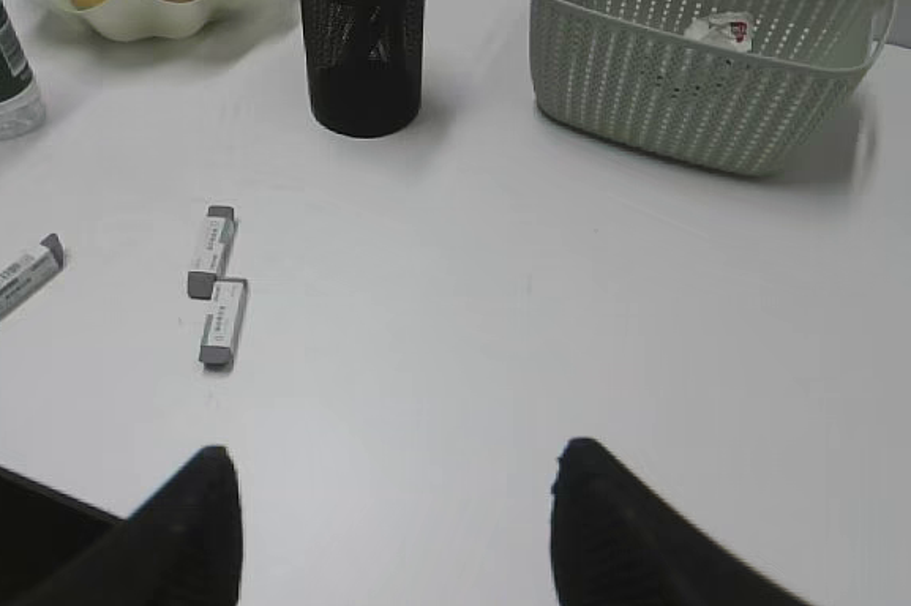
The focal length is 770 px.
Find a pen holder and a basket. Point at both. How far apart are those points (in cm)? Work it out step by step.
Pen holder: pixel (362, 37), depth ≈ 45.8 cm
Basket: pixel (618, 73), depth ≈ 46.2 cm
Gap in the image plane ≈ 15.3 cm
Depth gap = 46.2 − 45.8 = 0.4 cm
Distance = √(gap in the image plane² + depth gap²) = √(15.3² + 0.4²) = 15.3 cm
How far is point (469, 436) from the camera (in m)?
0.37
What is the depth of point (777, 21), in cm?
53.2
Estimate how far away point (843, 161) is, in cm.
49.9
